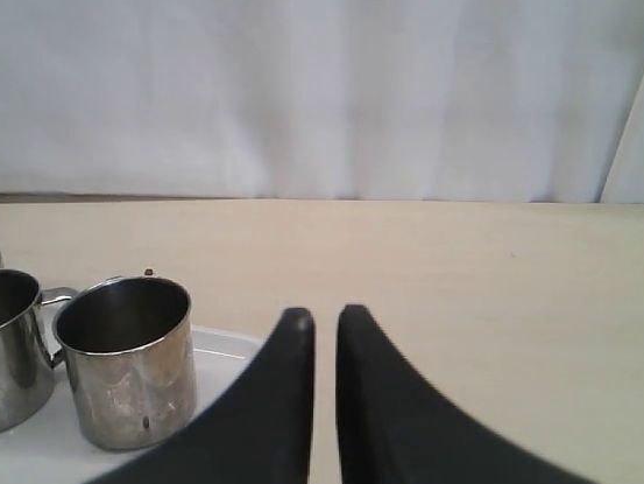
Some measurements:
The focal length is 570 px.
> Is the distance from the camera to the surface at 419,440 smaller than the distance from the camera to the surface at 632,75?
Yep
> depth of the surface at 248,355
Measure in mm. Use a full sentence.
The scene depth at the surface at 248,355 is 453 millimeters.
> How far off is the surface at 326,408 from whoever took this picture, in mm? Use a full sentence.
The camera's distance to the surface at 326,408 comes out to 404 millimeters.
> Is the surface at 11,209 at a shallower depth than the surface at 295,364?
Nope
